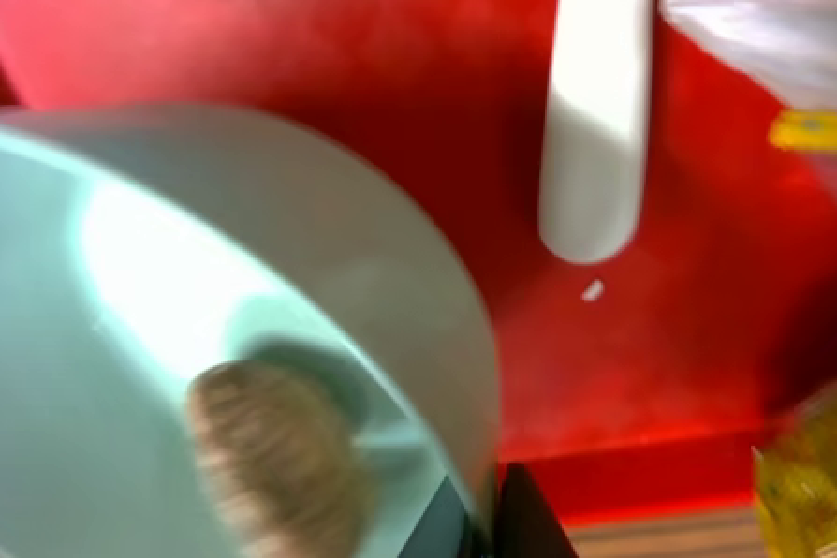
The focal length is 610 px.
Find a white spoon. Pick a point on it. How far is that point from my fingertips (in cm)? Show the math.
Where the fingertips would meet: pixel (489, 494), depth ≈ 9.5 cm
White spoon: pixel (598, 100), depth ≈ 11.5 cm
Ahead = object depth - fingertip depth = 11.5 - 9.5 = 2.0 cm
Right of the fingertips ≈ 2.0 cm
Down from the fingertips ≈ -6.8 cm
Total distance = √(ahead² + right² + down²) = √(2.0² + 2.0² + (-6.8)²) = 7.4 cm
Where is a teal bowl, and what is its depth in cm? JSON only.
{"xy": [120, 315], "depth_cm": 12.5}
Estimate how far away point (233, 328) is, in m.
0.127
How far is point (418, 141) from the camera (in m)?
0.129
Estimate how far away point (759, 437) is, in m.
0.167
